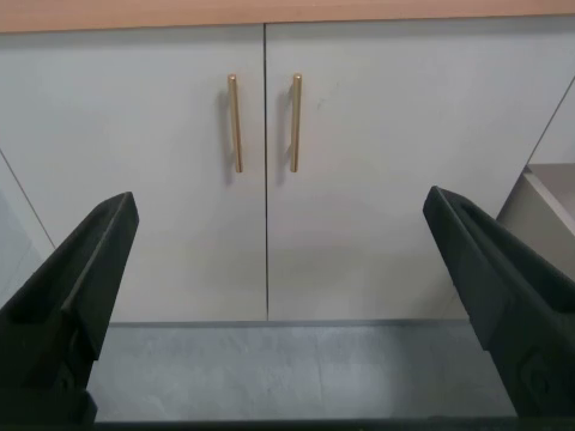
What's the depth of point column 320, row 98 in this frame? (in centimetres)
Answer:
53.0 cm.
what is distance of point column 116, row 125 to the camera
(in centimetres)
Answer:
53.3 cm.
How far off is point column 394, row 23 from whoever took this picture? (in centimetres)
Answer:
46.4 cm.
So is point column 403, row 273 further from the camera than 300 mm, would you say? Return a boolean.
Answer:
True
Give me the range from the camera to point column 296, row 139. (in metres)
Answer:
0.540 m.
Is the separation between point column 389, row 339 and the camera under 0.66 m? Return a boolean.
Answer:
False
